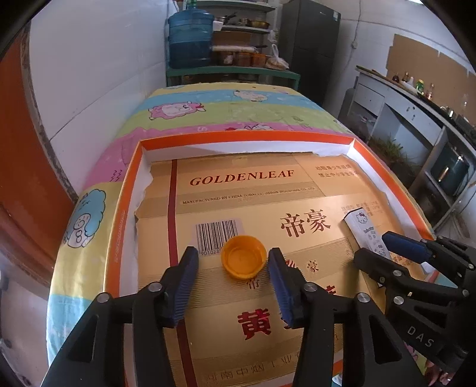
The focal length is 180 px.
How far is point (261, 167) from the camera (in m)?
0.203
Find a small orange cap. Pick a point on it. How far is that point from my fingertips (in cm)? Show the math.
Where the fingertips would meet: at (234, 251), depth ≈ 13.1 cm
Small orange cap: at (243, 254), depth ≈ 12.4 cm
Forward = object depth − fingertip depth = 12.4 − 13.1 = -0.7 cm
Right of the fingertips ≈ 0.7 cm
Down from the fingertips ≈ 0.0 cm
Total distance = √(forward² + right² + down²) = √((-0.7)² + 0.7² + 0.0²) = 1.0 cm
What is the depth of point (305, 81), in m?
1.707
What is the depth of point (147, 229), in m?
0.134
